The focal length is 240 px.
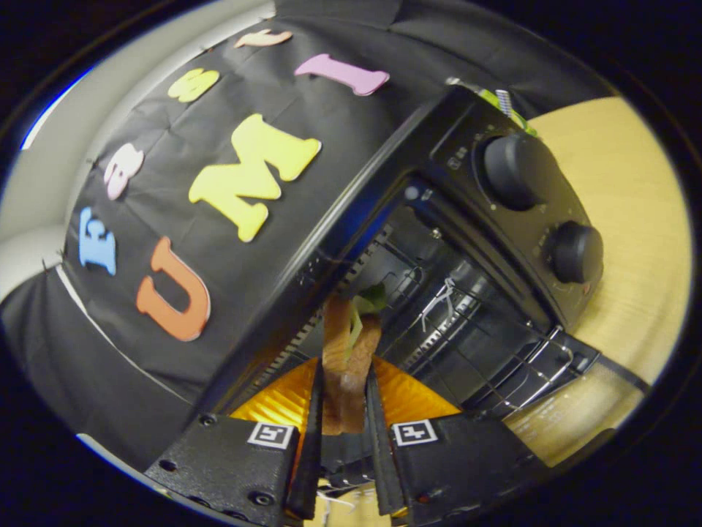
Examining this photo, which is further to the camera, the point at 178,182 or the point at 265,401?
the point at 178,182

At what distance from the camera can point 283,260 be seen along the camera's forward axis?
550 mm

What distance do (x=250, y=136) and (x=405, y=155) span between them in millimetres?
652

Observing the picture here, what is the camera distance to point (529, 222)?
79mm

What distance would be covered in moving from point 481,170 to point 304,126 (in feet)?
2.029

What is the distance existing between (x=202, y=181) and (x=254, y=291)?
388mm

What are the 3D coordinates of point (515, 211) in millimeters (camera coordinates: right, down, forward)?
(68, -25, 78)

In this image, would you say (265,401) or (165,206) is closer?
(265,401)

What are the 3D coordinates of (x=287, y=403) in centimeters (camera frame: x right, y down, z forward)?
(-2.8, 7.2, 8.5)

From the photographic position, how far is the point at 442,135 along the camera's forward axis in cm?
7.1

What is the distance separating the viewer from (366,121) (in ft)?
1.738

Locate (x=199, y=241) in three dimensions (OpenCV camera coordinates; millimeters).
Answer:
(-403, -68, 535)

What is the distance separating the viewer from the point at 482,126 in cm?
6.8

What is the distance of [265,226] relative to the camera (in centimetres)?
54.5

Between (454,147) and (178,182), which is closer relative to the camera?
(454,147)

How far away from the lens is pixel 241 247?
54.4 cm

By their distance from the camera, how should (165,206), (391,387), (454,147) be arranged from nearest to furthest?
(454,147) → (391,387) → (165,206)

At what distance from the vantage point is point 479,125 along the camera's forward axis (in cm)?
6.8

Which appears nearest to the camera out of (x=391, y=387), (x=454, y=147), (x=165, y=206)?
(x=454, y=147)

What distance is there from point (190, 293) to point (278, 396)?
0.605m

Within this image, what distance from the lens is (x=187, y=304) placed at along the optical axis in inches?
21.09

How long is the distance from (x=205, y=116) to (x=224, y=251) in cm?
53.7

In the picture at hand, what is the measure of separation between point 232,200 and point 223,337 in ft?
1.378
